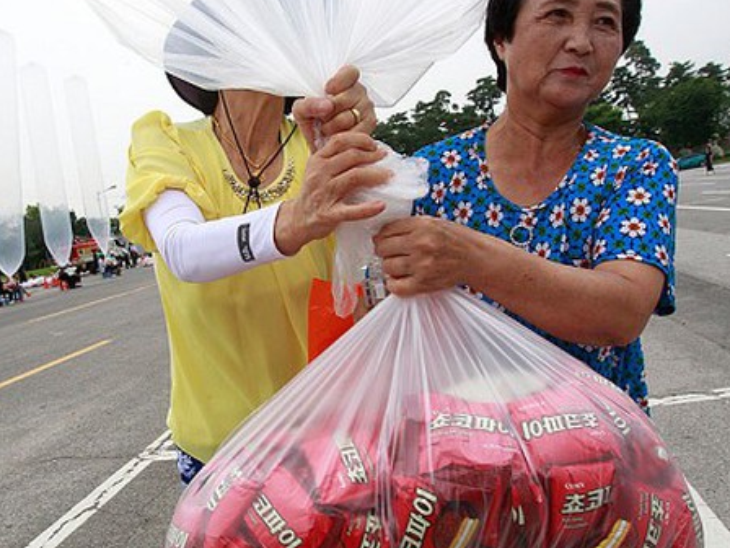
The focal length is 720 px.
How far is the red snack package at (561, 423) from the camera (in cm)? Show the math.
Opposite edges: (518, 428), (618, 428)
Real span ≈ 13.7 cm
Apparent span = 618 − 518 = 100 px
Depth = focal length × real span / apparent span = 720 × 13.7 / 100 = 98.6 cm
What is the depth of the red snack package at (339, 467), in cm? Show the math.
Opposite edges: (339, 431), (339, 510)
Real span ≈ 10.8 cm
Apparent span = 510 − 431 = 79 px
Depth = focal length × real span / apparent span = 720 × 10.8 / 79 = 98.4 cm
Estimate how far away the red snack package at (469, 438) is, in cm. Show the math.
Opposite edges: (414, 455), (523, 455)
Real span ≈ 14.6 cm
Apparent span = 523 − 414 = 109 px
Depth = focal length × real span / apparent span = 720 × 14.6 / 109 = 96.4 cm
